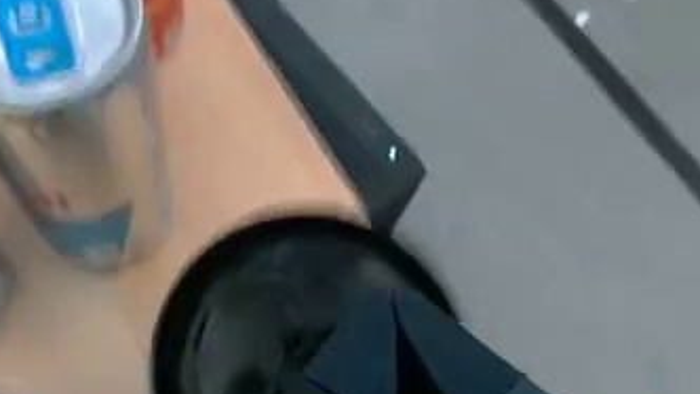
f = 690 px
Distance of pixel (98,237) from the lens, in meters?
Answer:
Around 0.228 meters
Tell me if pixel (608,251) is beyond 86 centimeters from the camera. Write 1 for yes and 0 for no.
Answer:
1
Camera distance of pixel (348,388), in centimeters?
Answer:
Around 7.2 centimeters
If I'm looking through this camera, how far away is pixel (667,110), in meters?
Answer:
Around 1.605 meters
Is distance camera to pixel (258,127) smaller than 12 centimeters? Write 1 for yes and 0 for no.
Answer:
0
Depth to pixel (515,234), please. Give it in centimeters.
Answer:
Around 141.2 centimeters
